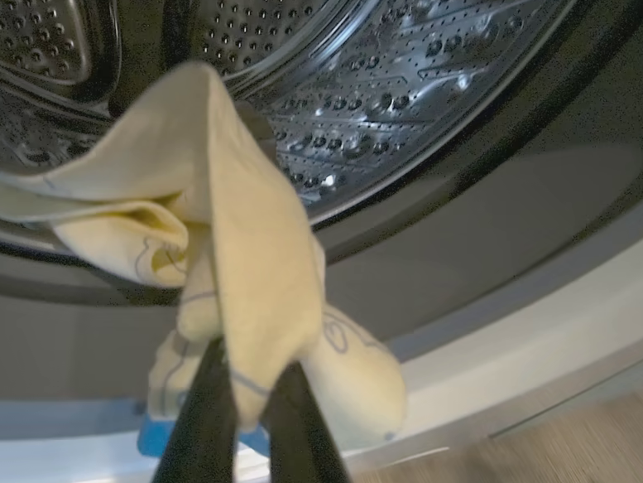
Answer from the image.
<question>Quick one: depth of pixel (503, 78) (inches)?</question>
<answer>~6.5 in</answer>
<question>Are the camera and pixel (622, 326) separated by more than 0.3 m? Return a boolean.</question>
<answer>false</answer>
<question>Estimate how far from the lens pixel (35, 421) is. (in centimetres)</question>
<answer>~13.0 cm</answer>
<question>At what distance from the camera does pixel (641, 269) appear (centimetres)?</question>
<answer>~19.2 cm</answer>
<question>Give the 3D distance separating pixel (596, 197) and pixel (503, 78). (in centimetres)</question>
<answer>~5.8 cm</answer>
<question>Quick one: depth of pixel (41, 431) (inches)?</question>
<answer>~5.1 in</answer>
